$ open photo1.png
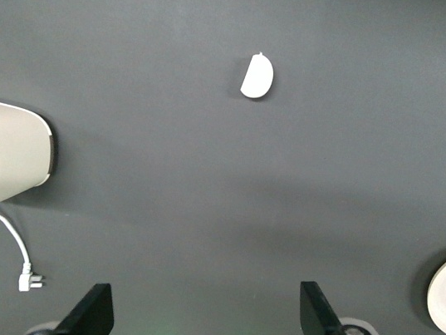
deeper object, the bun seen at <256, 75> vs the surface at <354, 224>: The surface at <354, 224>.
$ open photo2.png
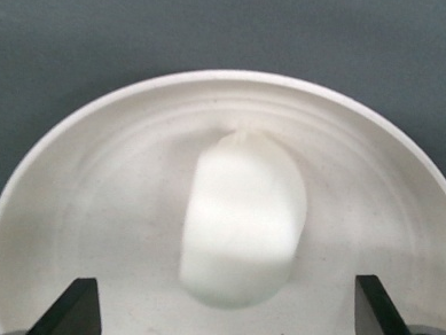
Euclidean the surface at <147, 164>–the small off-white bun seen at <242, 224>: 0.046 meters.
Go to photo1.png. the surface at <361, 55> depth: 0.503 meters.
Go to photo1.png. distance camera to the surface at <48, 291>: 0.649 meters.
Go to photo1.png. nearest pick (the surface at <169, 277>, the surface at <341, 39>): The surface at <341, 39>.
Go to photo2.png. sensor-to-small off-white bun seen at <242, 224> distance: 0.186 meters.
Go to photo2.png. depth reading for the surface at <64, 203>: 0.187 meters.
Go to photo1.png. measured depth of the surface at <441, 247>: 0.567 meters.
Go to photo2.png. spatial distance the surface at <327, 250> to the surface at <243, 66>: 0.089 meters.
